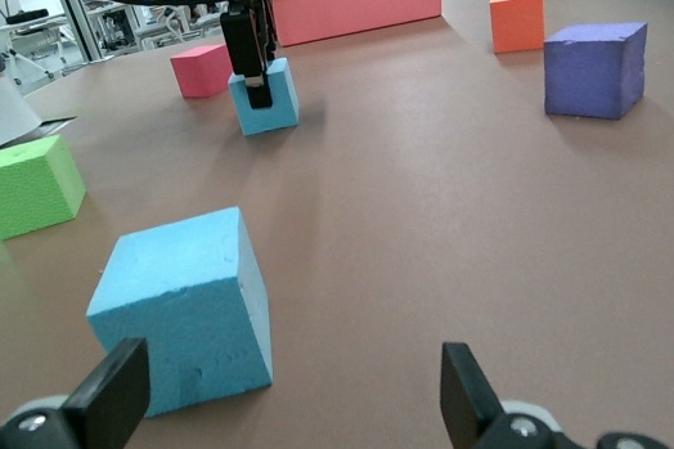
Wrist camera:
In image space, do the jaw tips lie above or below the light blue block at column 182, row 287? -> The jaw tips appear below the light blue block at column 182, row 287 in the picture.
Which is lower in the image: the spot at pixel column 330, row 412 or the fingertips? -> The spot at pixel column 330, row 412 is lower in the image.
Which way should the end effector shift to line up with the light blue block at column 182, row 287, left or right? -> Going by the photo, left.
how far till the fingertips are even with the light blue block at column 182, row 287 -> Approx. 3.0 centimetres.
